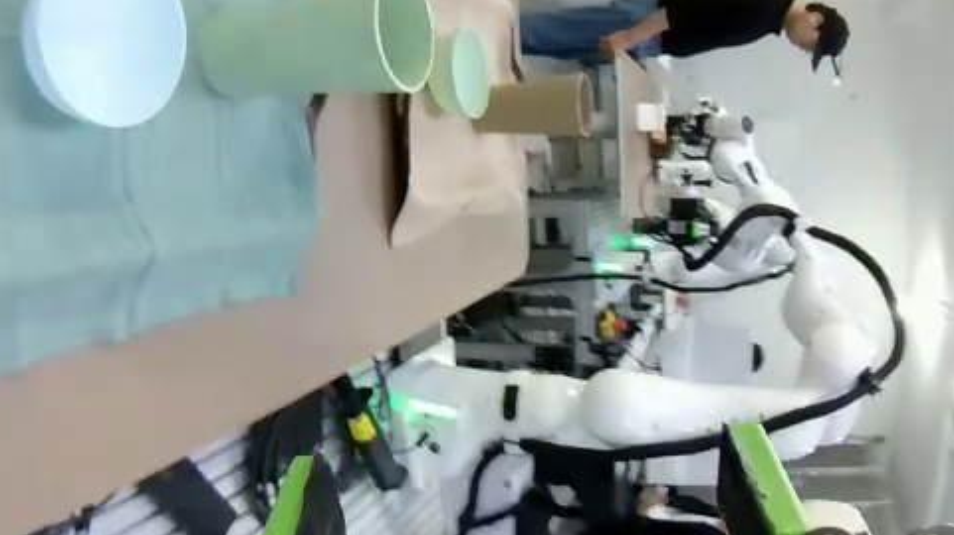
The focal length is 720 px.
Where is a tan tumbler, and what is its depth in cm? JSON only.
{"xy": [552, 106], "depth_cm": 100.4}
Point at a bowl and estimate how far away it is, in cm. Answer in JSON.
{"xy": [102, 22], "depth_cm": 39.5}
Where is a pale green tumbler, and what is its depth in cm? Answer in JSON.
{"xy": [354, 36], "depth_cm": 44.8}
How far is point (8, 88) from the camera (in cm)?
36.2
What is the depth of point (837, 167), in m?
4.42
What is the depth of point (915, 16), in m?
4.02
